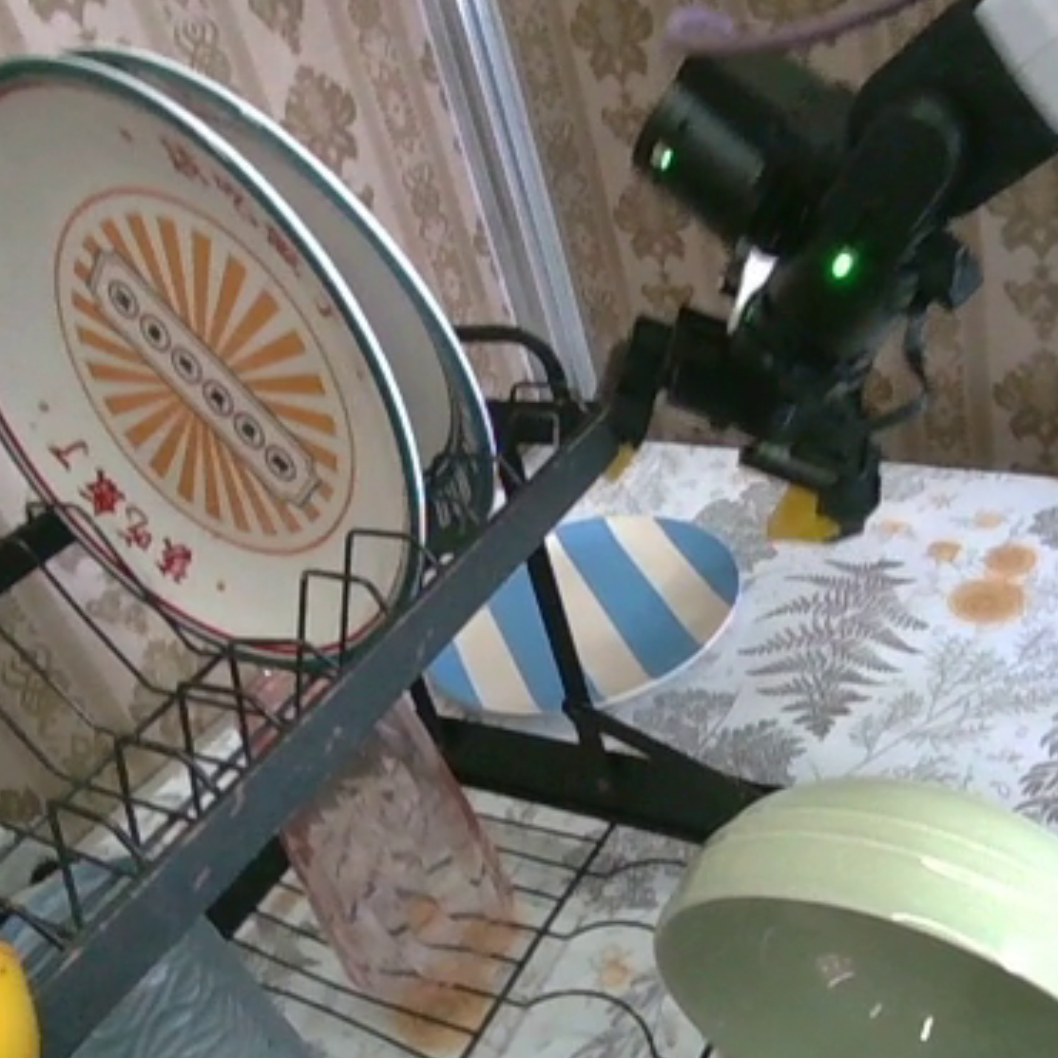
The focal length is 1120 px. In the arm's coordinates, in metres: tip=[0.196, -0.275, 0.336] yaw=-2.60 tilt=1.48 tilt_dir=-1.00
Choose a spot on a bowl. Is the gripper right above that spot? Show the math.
Bowl: at (953, 1030)
Spot straight below the gripper: below the image
Error right in the image ~ 0.059 m
Error up in the image ~ 0.166 m
Image right, in the arm's axes = (cos(yaw), sin(yaw)) = (cos(-2.60), sin(-2.60)) = (-0.857, -0.516)
Image up, in the arm's axes = (-sin(yaw), cos(yaw)) = (0.516, -0.857)
Move = error right * image right + error up * image up = 0.059 * (-0.857, -0.516) + 0.166 * (0.516, -0.857) = (0.035, -0.173) m
New position = tip + move = (0.196, -0.275) + (0.035, -0.173) = (0.231, -0.448) m
Length of the move = sqrt(0.035**2 + (-0.173)**2) = 0.177 m
Lined up (within 0.02 m)? 0.177 >= 0.02, so no
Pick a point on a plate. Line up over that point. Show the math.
Plate: at (166, 346)
Spot straight below the gripper: below the image
Error right in the image ~ -0.132 m
Error up in the image ~ 0.275 m
Image right, in the arm's axes = (cos(yaw), sin(yaw)) = (cos(-2.60), sin(-2.60)) = (-0.857, -0.516)
Image up, in the arm's axes = (-sin(yaw), cos(yaw)) = (0.516, -0.857)
Move = error right * image right + error up * image up = -0.132 * (-0.857, -0.516) + 0.275 * (0.516, -0.857) = (0.255, -0.168) m
New position = tip + move = (0.196, -0.275) + (0.255, -0.168) = (0.451, -0.443) m
Length of the move = sqrt(0.255**2 + (-0.168)**2) = 0.305 m
Lined up before the move (within 0.02 m)? 0.305 >= 0.02, so no
